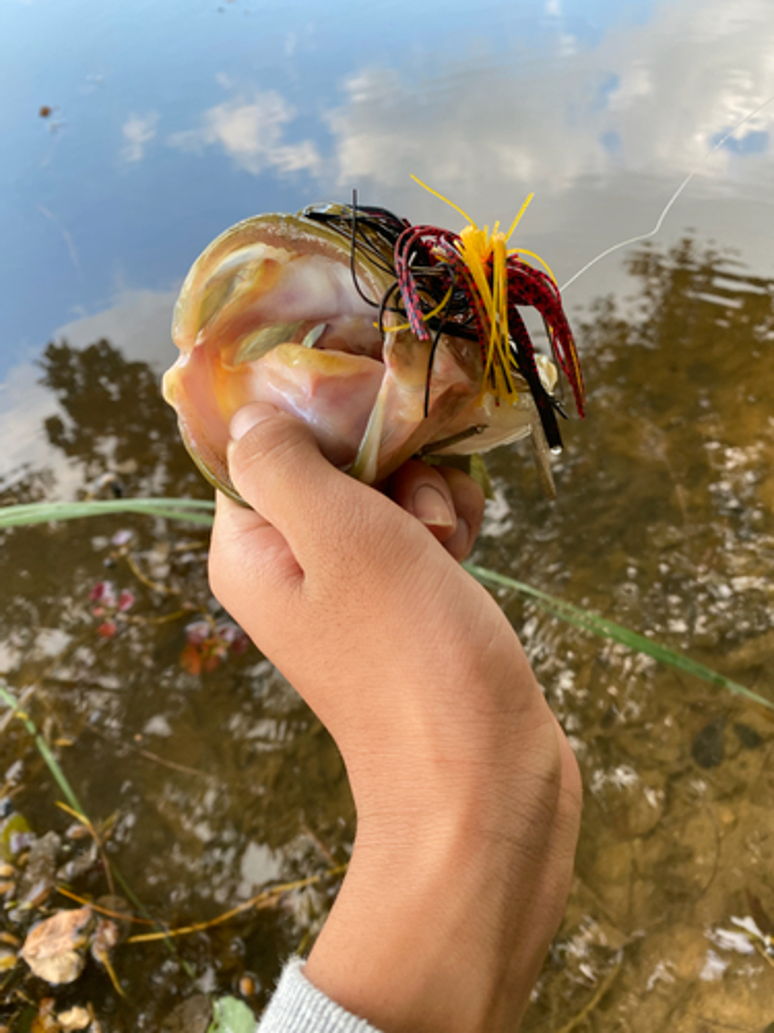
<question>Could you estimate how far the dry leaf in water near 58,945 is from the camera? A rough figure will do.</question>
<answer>0.53 m</answer>
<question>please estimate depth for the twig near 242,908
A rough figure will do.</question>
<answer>0.55 m</answer>
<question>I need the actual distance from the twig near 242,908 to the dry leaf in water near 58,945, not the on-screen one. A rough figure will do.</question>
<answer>0.12 m</answer>
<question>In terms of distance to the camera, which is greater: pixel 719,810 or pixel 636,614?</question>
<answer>Pixel 636,614</answer>
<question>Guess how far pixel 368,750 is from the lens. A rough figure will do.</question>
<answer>0.35 m</answer>
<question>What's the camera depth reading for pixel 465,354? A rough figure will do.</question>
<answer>0.38 m</answer>
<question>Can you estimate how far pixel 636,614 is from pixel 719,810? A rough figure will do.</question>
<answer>0.16 m</answer>
